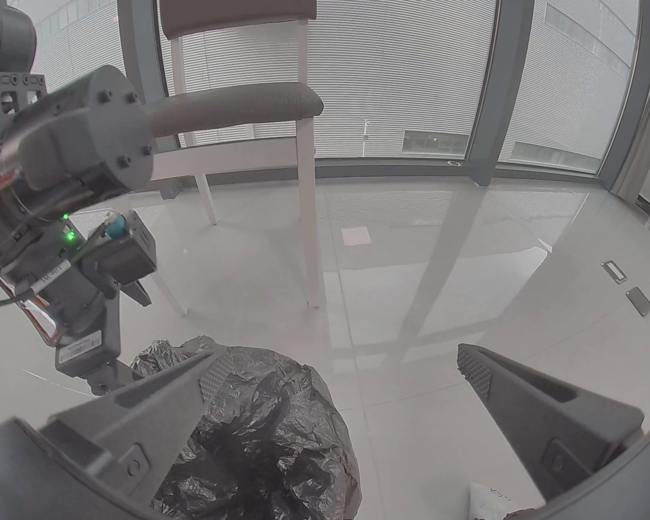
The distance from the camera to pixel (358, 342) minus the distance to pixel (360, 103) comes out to -37 cm.
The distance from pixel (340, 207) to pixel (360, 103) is 47 cm.
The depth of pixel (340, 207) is 88 cm.
